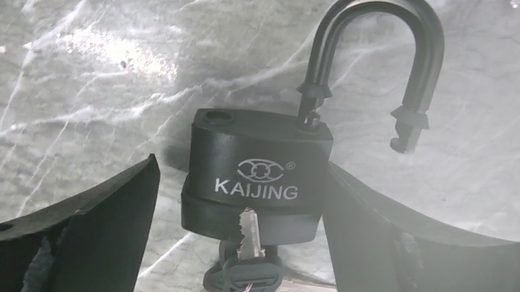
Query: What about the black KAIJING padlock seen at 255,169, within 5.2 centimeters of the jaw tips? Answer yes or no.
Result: Yes
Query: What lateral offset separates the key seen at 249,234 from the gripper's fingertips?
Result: Right: 0.6 centimeters
